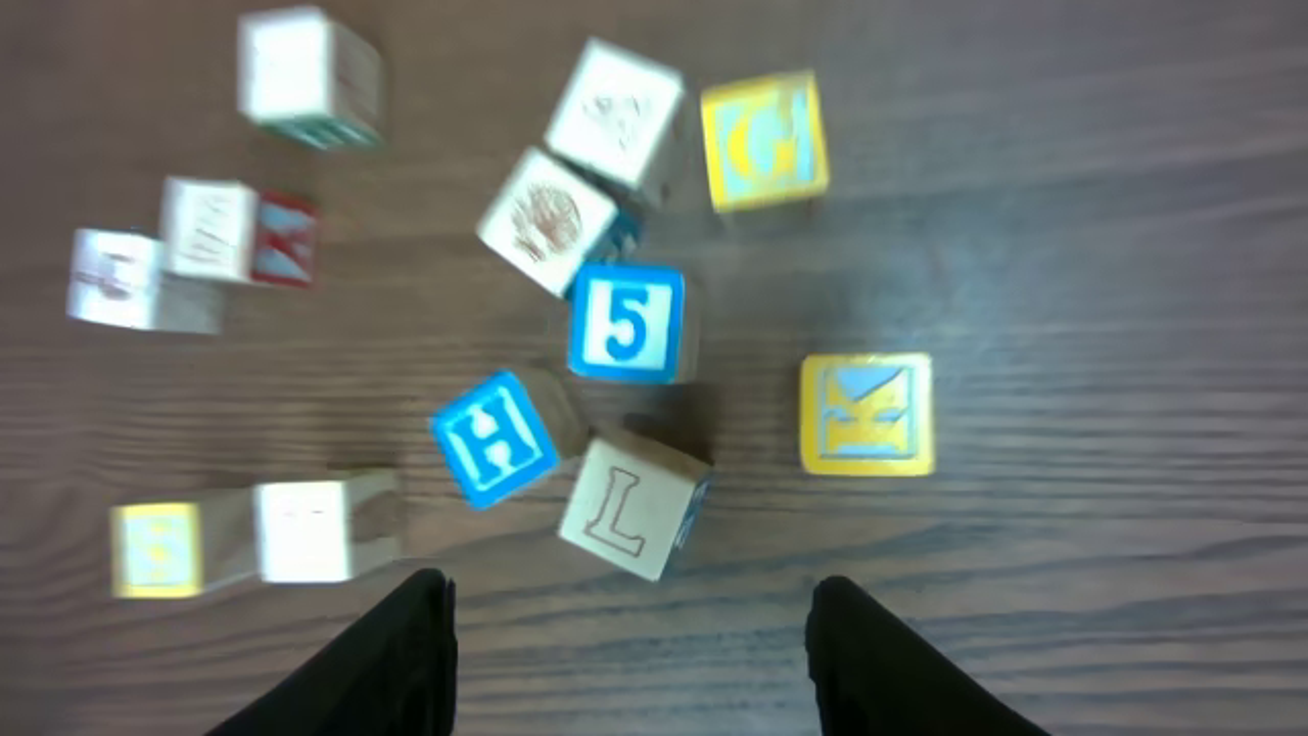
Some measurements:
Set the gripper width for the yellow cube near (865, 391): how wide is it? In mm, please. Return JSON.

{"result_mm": 30}

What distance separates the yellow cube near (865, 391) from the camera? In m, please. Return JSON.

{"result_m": 0.161}

